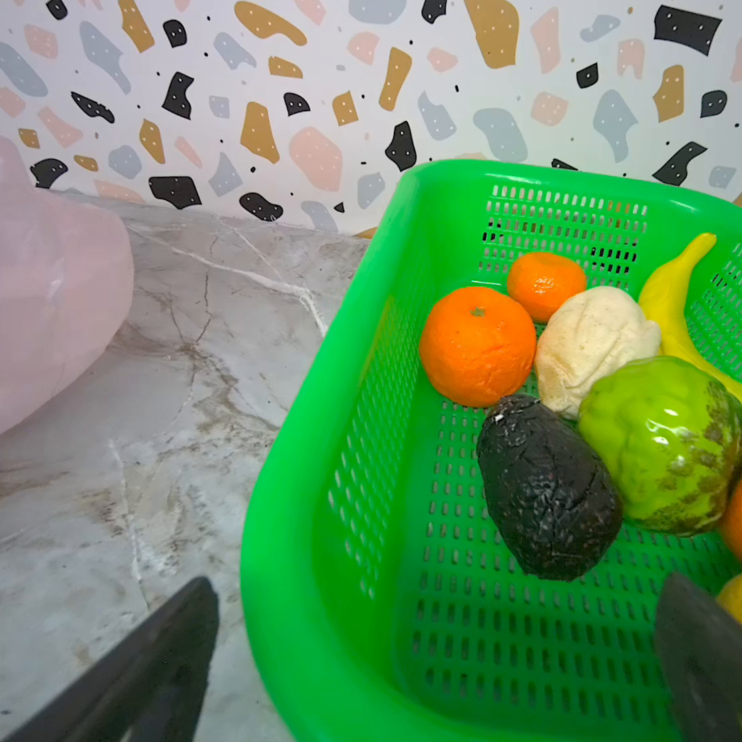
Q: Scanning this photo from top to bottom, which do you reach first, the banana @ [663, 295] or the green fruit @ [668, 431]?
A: the banana
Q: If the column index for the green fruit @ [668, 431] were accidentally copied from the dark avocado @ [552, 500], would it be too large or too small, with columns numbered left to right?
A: too small
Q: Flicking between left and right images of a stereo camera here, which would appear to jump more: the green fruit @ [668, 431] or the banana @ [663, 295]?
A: the green fruit
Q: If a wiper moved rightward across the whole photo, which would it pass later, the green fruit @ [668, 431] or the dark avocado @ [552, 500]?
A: the green fruit
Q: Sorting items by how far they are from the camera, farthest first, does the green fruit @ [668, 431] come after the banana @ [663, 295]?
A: yes
